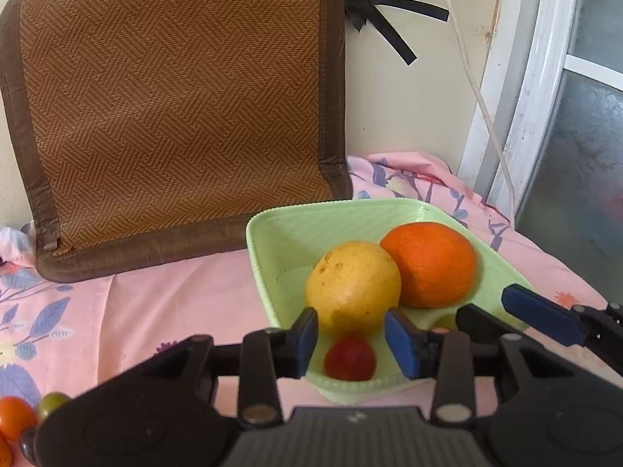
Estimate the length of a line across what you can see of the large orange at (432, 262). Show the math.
Actual span ≈ 6.3 cm
Edge pixels: (418, 222), (448, 305)
Span in the image = √((448 - 418)² + (305 - 222)²) = 88 px
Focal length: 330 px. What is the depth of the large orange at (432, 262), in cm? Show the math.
Distance = focal length · actual span / span in the image = 330 · 6.3 / 88 = 23.6 cm
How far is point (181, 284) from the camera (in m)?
0.237
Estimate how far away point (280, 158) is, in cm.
35.9
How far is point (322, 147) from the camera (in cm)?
37.3
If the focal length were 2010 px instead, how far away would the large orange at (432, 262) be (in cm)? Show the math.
Distance = focal length · actual span / span in the image = 2010 · 6.3 / 88 = 143.9 cm
